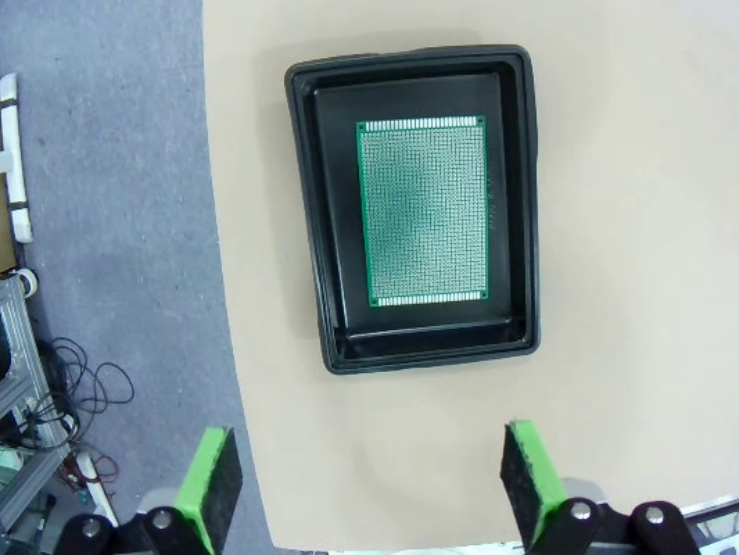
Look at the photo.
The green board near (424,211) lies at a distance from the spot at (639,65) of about 18.0cm.
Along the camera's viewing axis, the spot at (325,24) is 27.8cm out.
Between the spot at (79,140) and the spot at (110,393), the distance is 76.4cm.
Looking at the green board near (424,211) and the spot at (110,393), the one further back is the spot at (110,393).
